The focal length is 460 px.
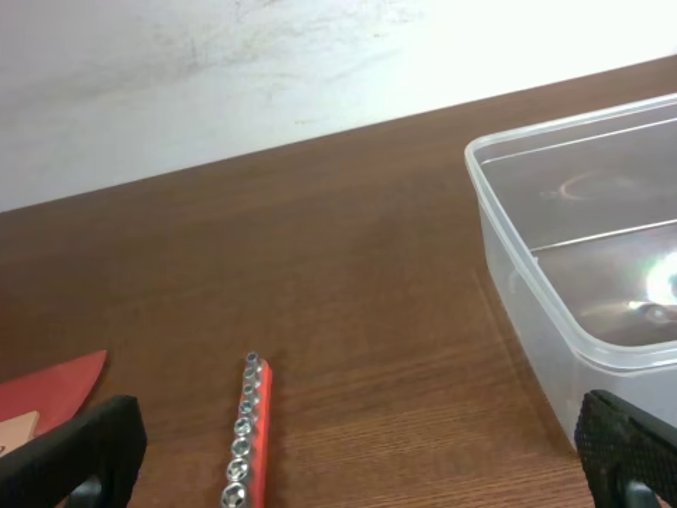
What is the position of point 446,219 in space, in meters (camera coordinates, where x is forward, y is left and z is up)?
(0.408, -0.098, 0.031)

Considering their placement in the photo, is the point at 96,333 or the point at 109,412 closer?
the point at 109,412

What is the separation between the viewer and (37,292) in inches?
18.86

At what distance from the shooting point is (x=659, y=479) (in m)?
0.07

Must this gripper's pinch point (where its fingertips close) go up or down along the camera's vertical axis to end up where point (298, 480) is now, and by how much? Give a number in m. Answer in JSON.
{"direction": "down", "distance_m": 0.092}

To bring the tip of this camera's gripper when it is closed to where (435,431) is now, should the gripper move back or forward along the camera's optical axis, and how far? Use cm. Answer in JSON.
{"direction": "forward", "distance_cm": 16.2}

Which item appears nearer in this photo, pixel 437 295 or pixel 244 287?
pixel 437 295

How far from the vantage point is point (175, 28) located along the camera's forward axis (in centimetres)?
55.3

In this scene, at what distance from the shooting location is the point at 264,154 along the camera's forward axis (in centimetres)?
61.9

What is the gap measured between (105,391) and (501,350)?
0.933ft

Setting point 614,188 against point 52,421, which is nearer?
point 614,188

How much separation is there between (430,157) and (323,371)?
29.2cm

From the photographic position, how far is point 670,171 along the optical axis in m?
0.30

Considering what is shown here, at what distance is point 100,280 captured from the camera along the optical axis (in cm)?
46.9

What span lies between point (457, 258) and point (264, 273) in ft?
0.56

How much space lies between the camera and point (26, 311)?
458 mm

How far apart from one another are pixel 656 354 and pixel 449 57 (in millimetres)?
500

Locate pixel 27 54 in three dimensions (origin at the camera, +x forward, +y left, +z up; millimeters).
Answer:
(564, 370, 238)

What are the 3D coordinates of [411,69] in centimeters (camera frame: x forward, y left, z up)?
(57.8, -9.3, 23.4)

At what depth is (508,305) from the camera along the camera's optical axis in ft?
0.97

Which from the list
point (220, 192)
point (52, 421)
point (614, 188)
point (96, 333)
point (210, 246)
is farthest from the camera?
point (220, 192)

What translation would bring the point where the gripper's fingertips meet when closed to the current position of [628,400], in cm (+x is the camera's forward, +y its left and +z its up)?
(7.8, -11.0, -2.4)

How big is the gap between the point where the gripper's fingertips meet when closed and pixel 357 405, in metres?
0.20

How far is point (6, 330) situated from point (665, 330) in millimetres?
536

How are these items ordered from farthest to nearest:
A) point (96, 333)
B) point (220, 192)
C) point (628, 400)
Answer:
1. point (220, 192)
2. point (96, 333)
3. point (628, 400)

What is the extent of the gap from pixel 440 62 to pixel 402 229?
0.28 m

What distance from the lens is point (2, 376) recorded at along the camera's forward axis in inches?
15.32
